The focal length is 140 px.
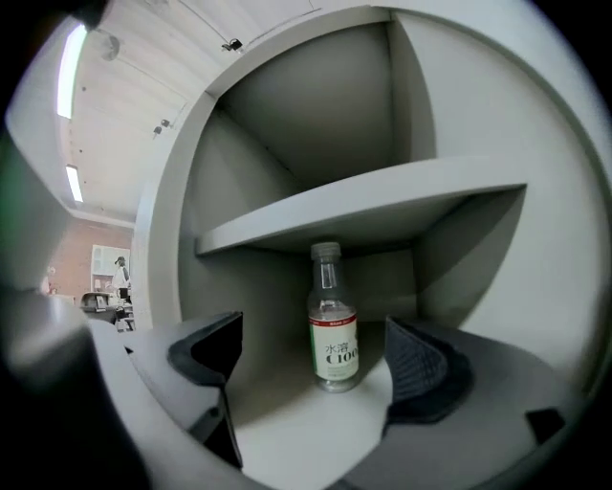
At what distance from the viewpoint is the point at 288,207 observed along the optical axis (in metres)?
0.09

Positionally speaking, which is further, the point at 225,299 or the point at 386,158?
the point at 386,158

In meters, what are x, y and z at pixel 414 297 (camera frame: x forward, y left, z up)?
(0.320, -0.283, -0.138)

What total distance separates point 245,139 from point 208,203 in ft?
0.56

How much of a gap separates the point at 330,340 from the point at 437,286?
20.9 centimetres

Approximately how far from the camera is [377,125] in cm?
24.2

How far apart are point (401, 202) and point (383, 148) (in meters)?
0.36

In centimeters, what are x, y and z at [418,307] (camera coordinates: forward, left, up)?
(29.9, -28.1, -16.0)

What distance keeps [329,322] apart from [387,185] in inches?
5.95

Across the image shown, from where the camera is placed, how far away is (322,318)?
0.16 meters

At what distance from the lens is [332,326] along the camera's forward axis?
15.3cm

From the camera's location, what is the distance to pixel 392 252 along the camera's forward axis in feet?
1.18

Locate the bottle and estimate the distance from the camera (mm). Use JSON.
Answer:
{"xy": [332, 326], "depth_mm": 153}

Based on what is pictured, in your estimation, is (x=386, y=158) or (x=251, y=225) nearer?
(x=251, y=225)

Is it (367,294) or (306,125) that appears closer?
(306,125)

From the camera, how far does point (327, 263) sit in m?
0.18

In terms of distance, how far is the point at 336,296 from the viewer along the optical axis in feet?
0.55

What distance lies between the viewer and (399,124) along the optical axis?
0.20m
